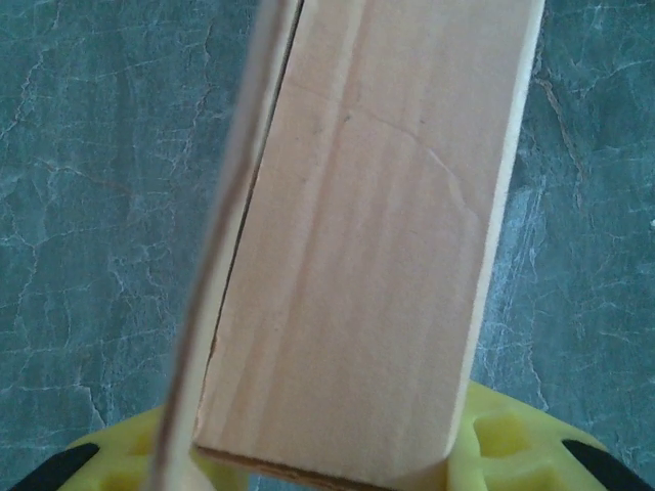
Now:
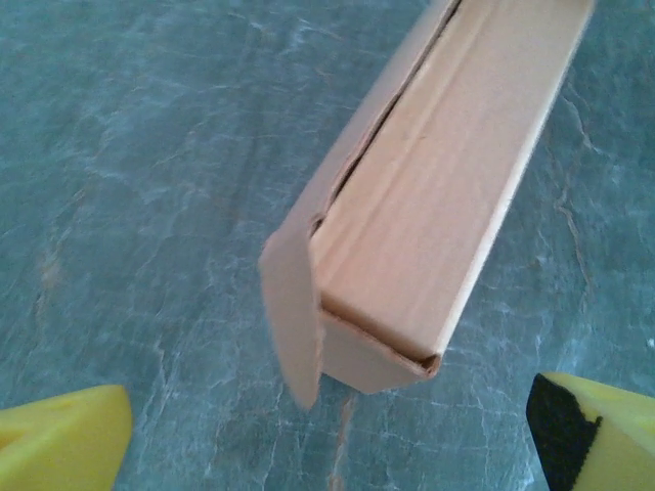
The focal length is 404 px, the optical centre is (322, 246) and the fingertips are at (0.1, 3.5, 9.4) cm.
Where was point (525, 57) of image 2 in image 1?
out of view
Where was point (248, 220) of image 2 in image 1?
[145, 192]
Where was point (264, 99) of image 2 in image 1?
[117, 9]
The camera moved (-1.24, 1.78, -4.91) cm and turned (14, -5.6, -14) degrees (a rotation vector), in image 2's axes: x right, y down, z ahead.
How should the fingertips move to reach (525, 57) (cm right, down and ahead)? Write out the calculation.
Match in image 1: out of view, so can't triangulate
Estimated depth ≈ 12.2 cm
Right of the camera = (x - centre x) × depth / focal length = (525 - 322) × 12.2 / 404 = 6.1 cm
Down from the camera = (y - centre y) × depth / focal length = (57 - 246) × 12.2 / 404 = -5.7 cm
Offset = (right, down, depth) - fingertips = (6.1, -5.7, 12.2) - (0.1, 3.5, 9.4) = (6.0, -9.2, 2.8) cm
Between the fingers? no
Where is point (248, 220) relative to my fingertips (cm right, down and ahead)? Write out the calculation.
Match in image 1: (145, 192)
Lens distortion: small
Corrected for the turn = (145, 192) rotated by (-14, 5.6, 14) degrees = (198, 256)
Disparity in x = 198 - 248 = -50 px
Pixels from centre = 198 - 322 = -124 px
Depth = (focal length × move right - pixels from centre × move ahead) / disparity = (404 × (-1.24) - (-124) × (-4.91)) / (-50) = (-500.96 - 608.84) / (-50) = -1109.8 / (-50) = 22.2 cm
Right of the camera = (x - centre x) × depth / focal length = (248 - 322) × 22.2 / 404 = -4.1 cm
Down from the camera = (y - centre y) × depth / focal length = (220 - 246) × 22.2 / 404 = -1.4 cm
Offset = (right, down, depth) - fingertips = (-4.1, -1.4, 22.2) - (0.1, 3.5, 9.4) = (-4.2, -4.9, 12.8) cm
Between the fingers? no
